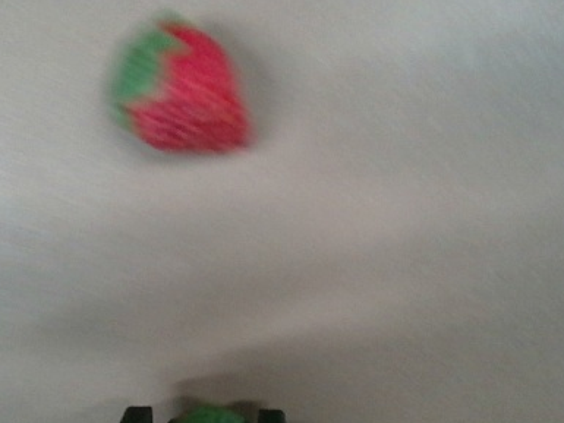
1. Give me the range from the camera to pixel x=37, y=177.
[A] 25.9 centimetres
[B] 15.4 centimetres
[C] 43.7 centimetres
[B]
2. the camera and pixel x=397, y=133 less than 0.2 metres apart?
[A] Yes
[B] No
[A]
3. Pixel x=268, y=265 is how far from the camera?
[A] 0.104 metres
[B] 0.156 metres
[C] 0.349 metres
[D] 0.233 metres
[B]
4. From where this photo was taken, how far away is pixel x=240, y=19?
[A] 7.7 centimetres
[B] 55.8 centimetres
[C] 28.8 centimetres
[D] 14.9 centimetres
[D]
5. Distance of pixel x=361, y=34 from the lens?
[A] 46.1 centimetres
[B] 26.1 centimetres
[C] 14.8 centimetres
[C]
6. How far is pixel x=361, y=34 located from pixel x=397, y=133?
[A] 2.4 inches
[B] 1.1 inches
[B]
